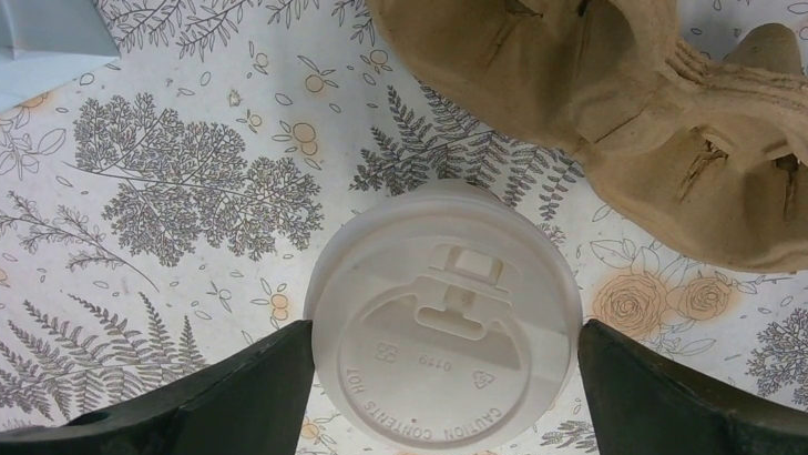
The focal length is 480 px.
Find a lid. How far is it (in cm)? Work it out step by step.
Location: (442, 305)
Edge pixels: (344, 225), (537, 418)
Apparent span = √((537 − 344)² + (418 − 225)²) = 273 px
True span ≈ 8.5 cm
Depth = focal length × true span / apparent span = 480 × 8.5 / 273 = 14.9 cm
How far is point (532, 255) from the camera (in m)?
0.13
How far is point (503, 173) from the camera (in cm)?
24.3
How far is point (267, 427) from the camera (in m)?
0.11
